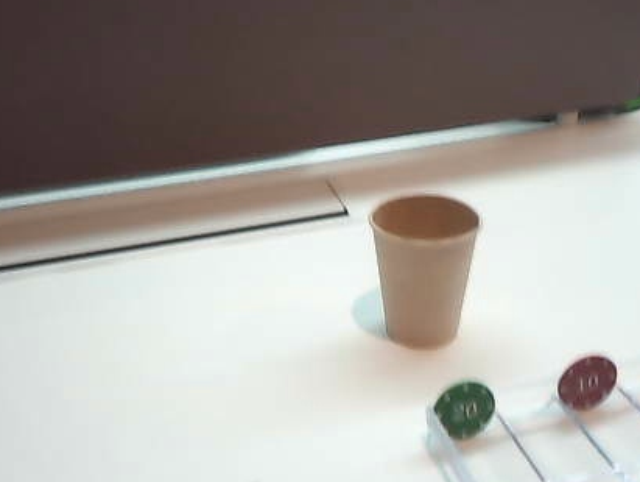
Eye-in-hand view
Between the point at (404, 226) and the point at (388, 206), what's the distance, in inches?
0.8
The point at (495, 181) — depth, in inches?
28.9
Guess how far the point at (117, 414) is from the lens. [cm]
45.3
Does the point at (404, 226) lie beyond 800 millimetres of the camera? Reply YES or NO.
NO
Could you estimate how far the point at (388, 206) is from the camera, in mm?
497
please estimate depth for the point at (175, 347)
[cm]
51.3
